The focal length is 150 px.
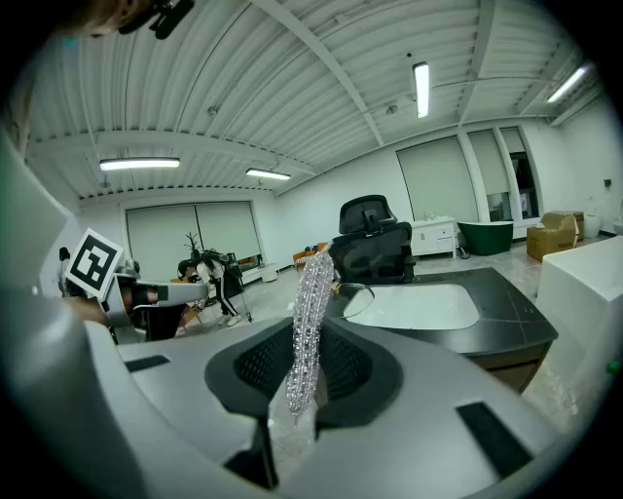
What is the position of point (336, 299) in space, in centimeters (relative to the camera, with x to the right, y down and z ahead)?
(11.7, 24.0, 63.6)

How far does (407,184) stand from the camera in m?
2.913

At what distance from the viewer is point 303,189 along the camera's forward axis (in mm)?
4530

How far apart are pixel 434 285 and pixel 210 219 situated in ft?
14.871

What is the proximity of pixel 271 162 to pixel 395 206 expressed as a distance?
2.976m

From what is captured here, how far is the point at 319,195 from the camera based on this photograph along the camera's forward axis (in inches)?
167.23

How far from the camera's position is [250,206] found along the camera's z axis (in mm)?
4490

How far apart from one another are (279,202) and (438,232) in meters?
4.811

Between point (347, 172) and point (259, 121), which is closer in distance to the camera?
point (259, 121)

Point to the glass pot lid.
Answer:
[356,294]

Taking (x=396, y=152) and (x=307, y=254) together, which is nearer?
(x=396, y=152)

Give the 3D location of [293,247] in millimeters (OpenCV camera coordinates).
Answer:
(-605, 20, 5202)

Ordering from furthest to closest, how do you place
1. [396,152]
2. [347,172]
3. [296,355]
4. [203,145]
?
1. [347,172]
2. [396,152]
3. [203,145]
4. [296,355]

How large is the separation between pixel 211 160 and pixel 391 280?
340.2 centimetres

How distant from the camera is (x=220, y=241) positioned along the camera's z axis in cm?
372.2

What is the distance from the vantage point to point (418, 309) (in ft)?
1.333

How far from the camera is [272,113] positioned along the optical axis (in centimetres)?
166.6

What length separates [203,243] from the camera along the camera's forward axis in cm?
338.2
